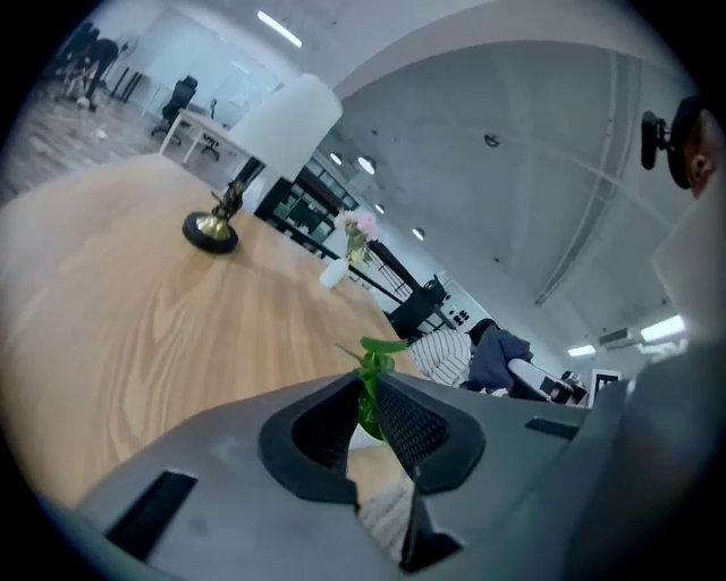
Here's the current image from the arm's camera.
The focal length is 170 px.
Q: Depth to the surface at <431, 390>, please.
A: 7.4 centimetres
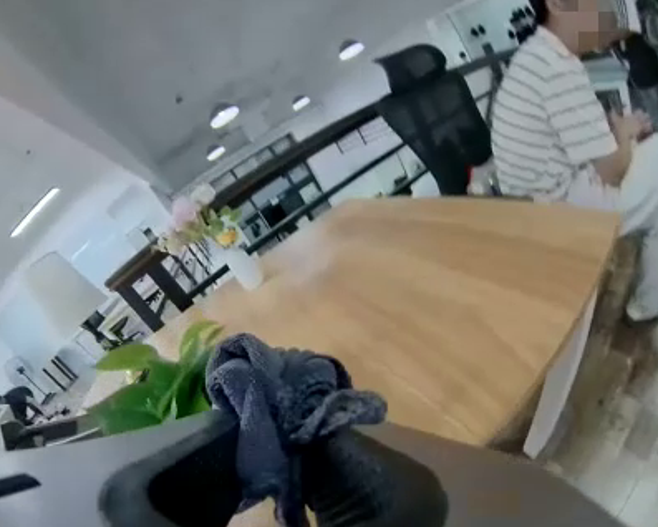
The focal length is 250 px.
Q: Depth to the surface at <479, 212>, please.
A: 42.3 centimetres
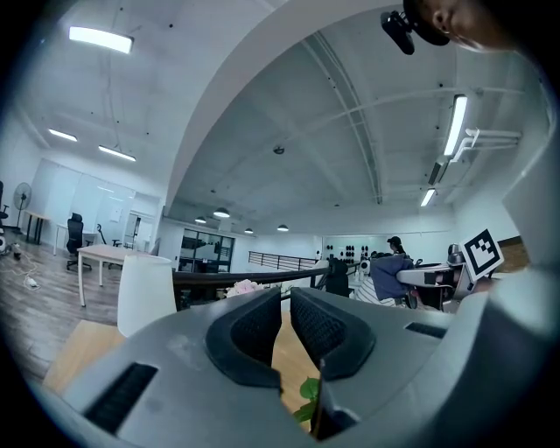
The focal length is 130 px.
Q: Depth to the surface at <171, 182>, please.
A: 190.8 centimetres
